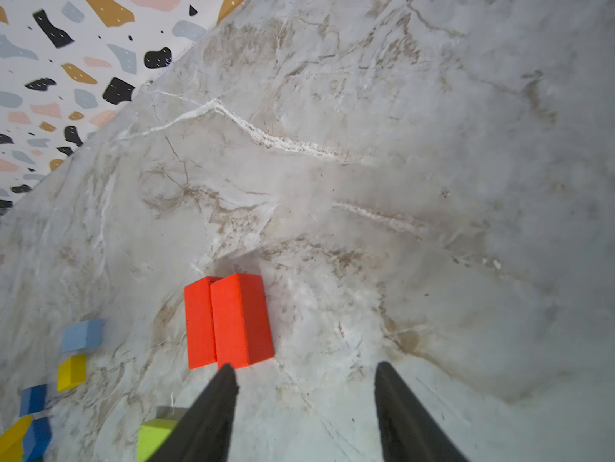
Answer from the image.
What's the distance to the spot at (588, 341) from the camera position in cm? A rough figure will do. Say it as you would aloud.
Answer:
twelve centimetres
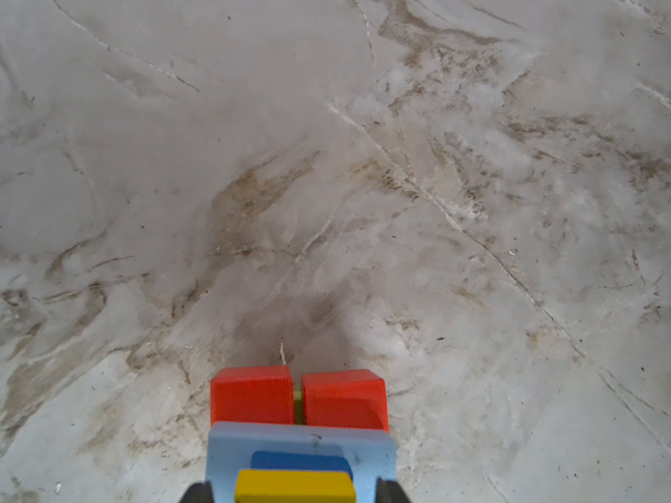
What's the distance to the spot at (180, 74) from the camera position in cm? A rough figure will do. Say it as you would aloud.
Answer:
twenty centimetres
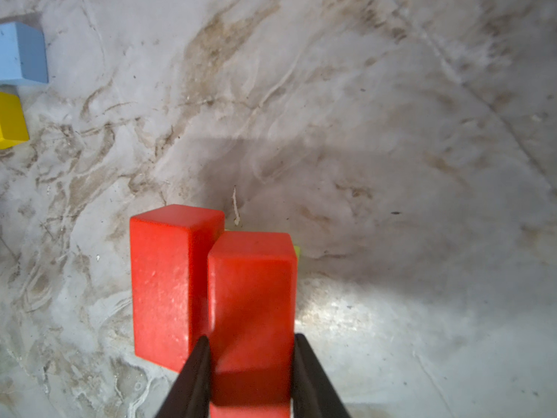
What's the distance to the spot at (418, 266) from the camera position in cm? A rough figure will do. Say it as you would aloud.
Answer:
eleven centimetres
